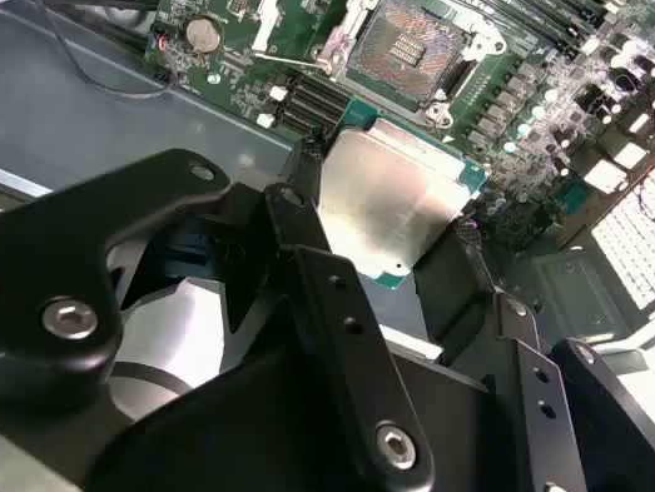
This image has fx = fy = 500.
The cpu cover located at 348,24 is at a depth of 28.3 centimetres.
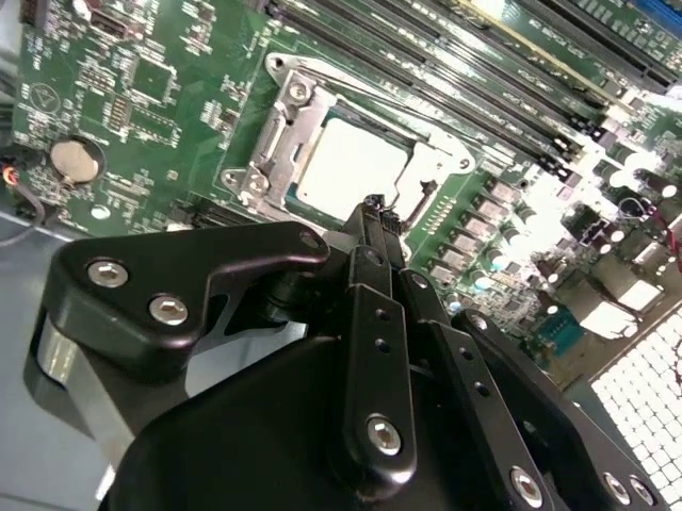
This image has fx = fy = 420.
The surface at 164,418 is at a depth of 6.0 centimetres.
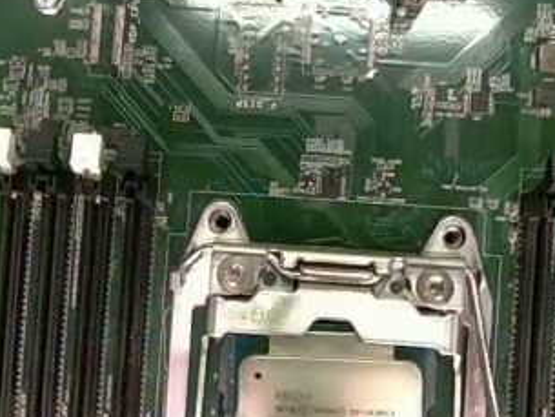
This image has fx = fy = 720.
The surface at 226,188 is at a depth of 17.5 centimetres.
